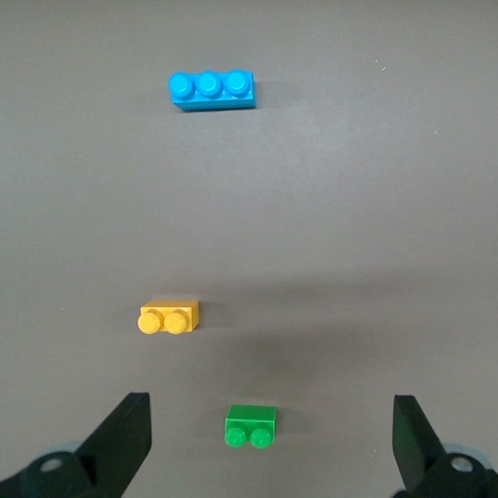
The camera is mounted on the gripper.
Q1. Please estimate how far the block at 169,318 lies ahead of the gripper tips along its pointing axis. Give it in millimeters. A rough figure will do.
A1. 314

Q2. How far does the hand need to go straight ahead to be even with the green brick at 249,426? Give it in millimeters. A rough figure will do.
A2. 336

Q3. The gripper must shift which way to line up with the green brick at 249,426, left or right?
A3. left

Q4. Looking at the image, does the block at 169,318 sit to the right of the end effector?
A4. no

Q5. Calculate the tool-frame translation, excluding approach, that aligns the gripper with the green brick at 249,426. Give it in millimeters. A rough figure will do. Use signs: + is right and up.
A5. -54, -193

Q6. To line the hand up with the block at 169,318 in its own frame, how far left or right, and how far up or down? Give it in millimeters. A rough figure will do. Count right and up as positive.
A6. -144, -48

